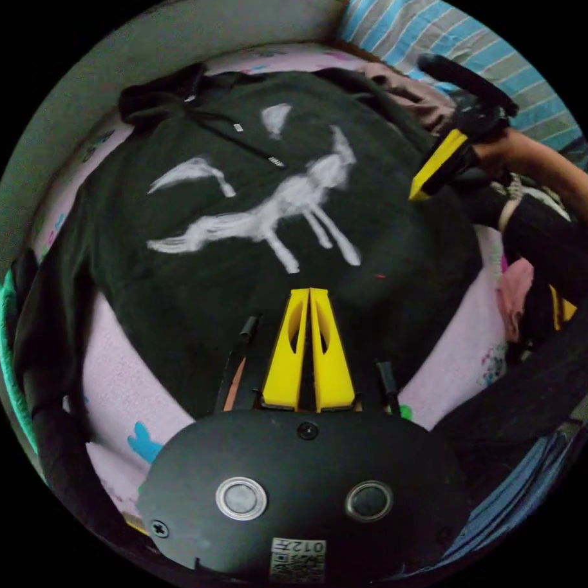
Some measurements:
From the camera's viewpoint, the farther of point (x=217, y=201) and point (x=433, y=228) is point (x=433, y=228).
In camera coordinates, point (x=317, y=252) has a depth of 224 millimetres.
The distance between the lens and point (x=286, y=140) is 234 millimetres.
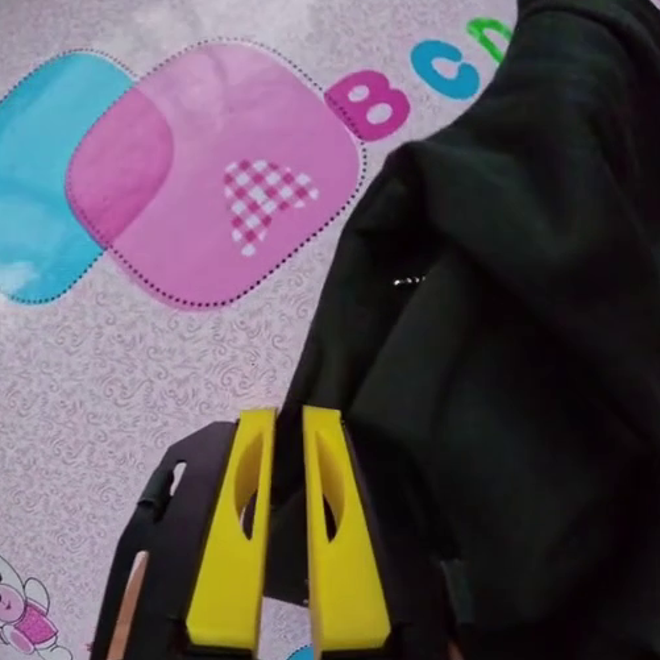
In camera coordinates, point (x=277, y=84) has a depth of 176 millimetres.
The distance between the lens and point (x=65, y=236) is 160 millimetres.
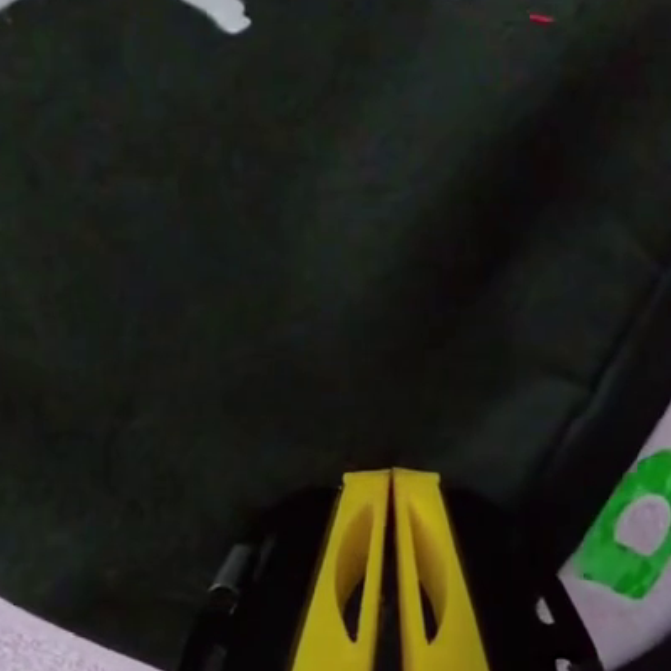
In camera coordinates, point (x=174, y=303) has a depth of 160 millimetres.
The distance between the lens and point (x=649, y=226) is 190 millimetres.
